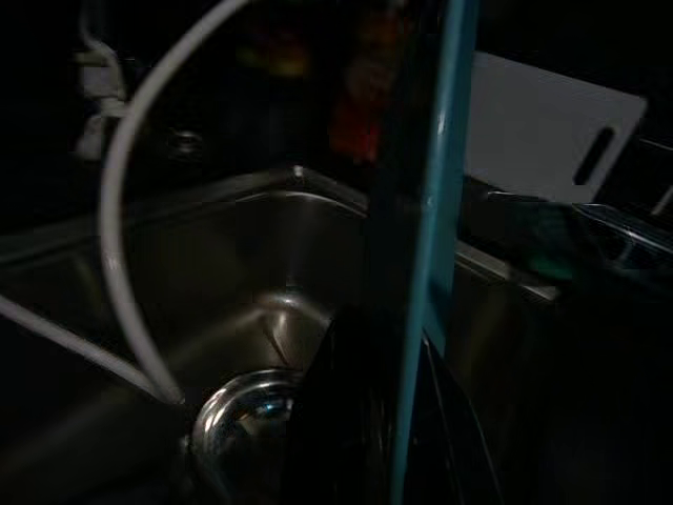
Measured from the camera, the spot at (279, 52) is 20.3 in away.
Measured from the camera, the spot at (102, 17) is 13.6 in away.
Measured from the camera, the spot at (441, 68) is 2.5 in away.
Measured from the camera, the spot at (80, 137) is 15.1 in away.
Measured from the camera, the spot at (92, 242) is 14.5 in away.
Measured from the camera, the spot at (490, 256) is 20.1 in away.
